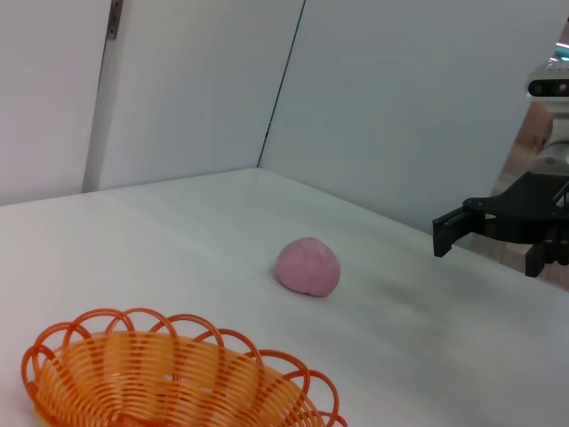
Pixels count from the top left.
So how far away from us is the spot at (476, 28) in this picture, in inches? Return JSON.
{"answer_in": 33.5}
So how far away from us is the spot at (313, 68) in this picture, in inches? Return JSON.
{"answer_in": 38.0}
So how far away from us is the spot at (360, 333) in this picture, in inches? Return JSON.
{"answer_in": 20.5}
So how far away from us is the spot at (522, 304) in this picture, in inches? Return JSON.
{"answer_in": 28.3}
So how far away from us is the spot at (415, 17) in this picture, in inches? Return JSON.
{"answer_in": 34.7}
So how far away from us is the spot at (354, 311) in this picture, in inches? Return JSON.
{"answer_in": 22.0}
